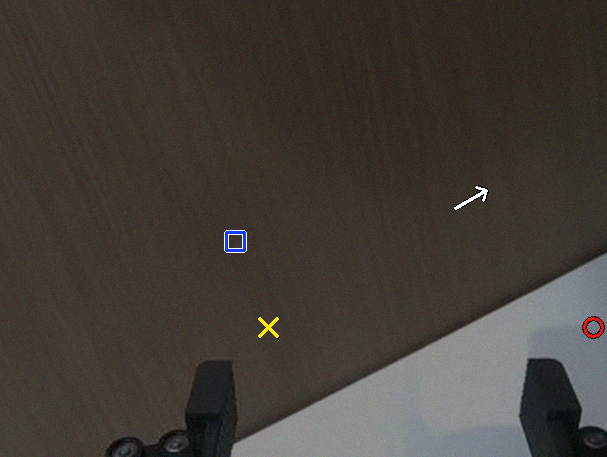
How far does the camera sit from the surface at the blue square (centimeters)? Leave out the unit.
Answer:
38.6
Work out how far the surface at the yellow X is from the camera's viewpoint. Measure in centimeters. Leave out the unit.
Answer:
40.8
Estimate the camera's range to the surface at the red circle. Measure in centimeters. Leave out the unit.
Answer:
41.3
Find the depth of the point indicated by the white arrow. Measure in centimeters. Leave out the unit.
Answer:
43.6
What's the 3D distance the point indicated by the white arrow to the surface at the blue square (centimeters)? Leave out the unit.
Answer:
16.3
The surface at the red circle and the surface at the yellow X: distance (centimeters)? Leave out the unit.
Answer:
19.7
